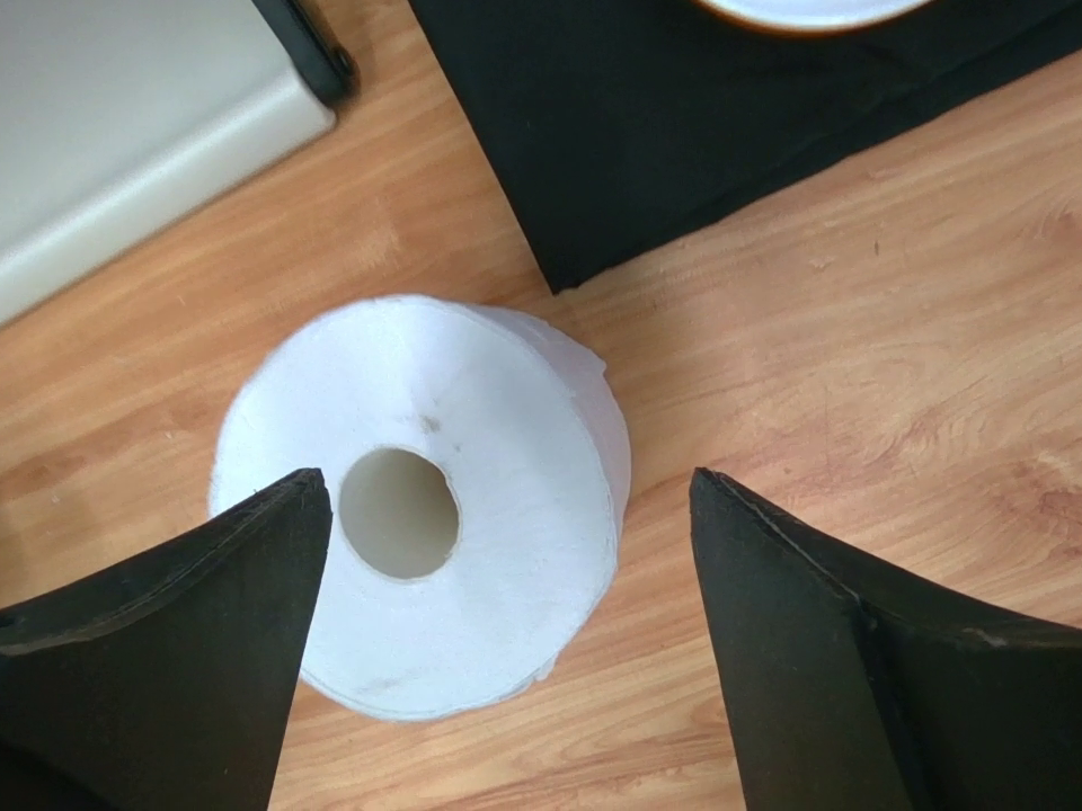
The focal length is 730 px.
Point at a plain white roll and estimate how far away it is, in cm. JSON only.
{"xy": [423, 507], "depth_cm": 20.1}
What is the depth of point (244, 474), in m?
0.199
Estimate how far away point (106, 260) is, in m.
0.308
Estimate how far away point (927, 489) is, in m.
0.257
